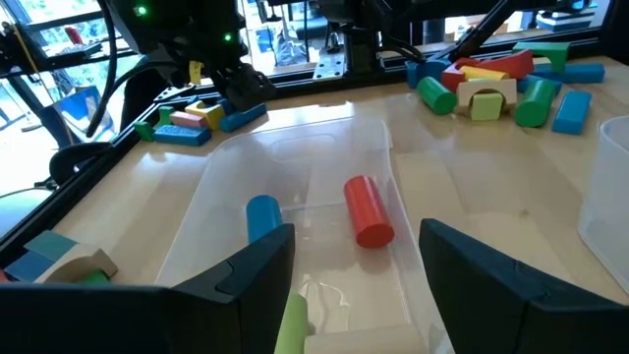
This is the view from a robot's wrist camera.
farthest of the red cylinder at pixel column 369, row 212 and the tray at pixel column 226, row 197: tray
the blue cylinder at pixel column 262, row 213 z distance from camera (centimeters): 26.1
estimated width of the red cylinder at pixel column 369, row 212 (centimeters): 2.8
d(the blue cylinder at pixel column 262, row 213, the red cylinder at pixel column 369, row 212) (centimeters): 8.6
